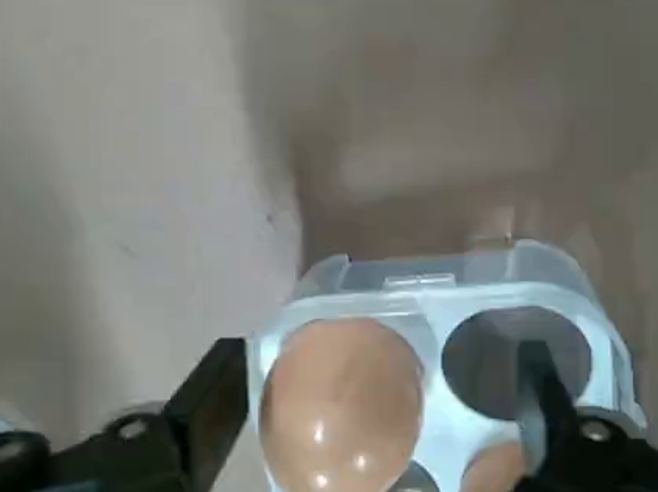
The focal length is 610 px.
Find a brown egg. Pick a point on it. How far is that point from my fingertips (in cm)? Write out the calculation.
Where the fingertips would meet: at (384, 361), depth ~ 15.6 cm
Brown egg: at (343, 386), depth ~ 13.1 cm
Ahead = object depth - fingertip depth = 13.1 - 15.6 = -2.5 cm
Right of the fingertips ~ -0.8 cm
Down from the fingertips ~ -0.3 cm
Distance = sqrt(ahead**2 + right**2 + down**2) = sqrt((-2.5)**2 + (-0.8)**2 + (-0.3)**2) = 2.6 cm
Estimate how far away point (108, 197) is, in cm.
19.7
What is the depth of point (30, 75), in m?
0.19
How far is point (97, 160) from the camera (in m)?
0.19
